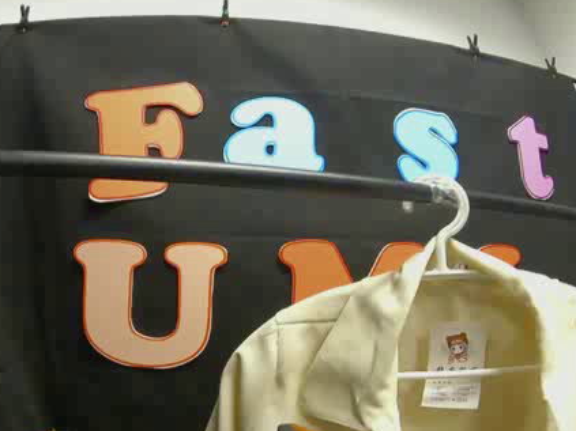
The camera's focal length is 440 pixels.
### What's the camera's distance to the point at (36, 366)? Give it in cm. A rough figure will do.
85

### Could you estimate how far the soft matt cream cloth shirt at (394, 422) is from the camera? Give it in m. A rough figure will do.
0.34

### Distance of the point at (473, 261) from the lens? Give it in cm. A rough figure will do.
38

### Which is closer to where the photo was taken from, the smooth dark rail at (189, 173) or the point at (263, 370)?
smooth dark rail at (189, 173)

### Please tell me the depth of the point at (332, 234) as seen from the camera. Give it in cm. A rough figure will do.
101

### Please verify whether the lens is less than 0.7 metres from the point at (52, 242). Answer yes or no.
No

